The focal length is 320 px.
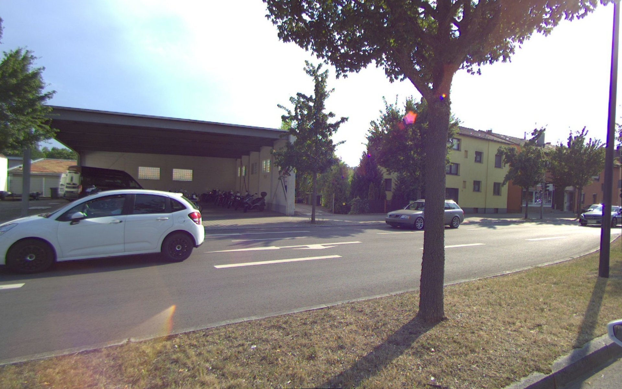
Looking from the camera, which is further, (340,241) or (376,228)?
(376,228)

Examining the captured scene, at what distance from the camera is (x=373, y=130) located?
21725 millimetres

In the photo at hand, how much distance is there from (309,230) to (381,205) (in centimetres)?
1418

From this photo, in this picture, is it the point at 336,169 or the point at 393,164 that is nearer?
the point at 393,164

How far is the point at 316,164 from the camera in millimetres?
16696

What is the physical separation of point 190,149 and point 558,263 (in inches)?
1245

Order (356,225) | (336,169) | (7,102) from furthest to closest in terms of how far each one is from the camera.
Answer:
(336,169) → (356,225) → (7,102)

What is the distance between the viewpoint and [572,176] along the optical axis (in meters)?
32.1

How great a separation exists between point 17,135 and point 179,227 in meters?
9.12

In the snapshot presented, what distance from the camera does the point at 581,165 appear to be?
31.6 meters

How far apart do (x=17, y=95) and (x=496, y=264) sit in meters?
16.1

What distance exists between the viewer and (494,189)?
33.6 metres

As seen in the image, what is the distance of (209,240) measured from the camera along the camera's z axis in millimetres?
7332

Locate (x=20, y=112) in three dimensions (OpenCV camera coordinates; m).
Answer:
(-10.50, -2.91, 11.45)

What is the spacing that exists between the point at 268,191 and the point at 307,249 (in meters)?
16.0

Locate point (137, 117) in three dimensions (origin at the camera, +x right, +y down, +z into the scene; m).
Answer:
(-8.77, -3.79, 15.89)

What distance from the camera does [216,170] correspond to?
3664 centimetres

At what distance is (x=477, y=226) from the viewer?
16.5 metres

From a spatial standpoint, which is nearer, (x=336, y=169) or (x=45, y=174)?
(x=336, y=169)

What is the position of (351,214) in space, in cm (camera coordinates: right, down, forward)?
(251, 115, 2122)

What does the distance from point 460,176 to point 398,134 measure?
45.5ft

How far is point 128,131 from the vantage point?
62.9 ft

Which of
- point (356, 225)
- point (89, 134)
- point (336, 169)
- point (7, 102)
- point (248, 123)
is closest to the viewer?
point (7, 102)
